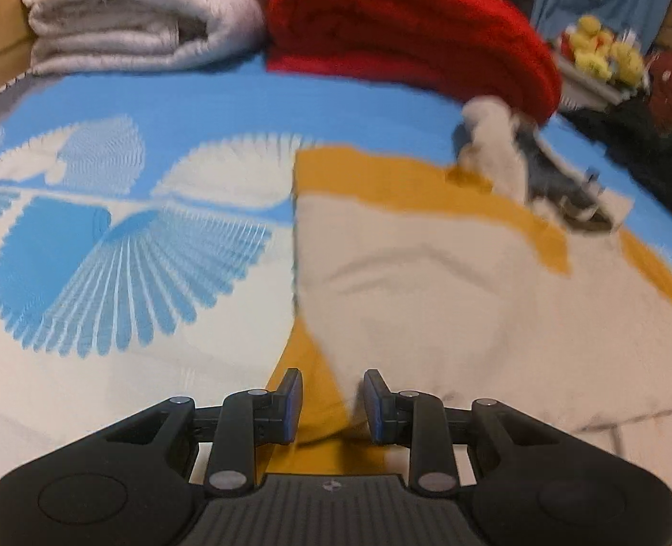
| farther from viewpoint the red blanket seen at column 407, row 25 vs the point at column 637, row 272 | The red blanket seen at column 407, row 25. |
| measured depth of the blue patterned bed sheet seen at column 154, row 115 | 0.409m. |
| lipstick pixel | Not in the image. |
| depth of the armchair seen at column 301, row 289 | Not in the image. |
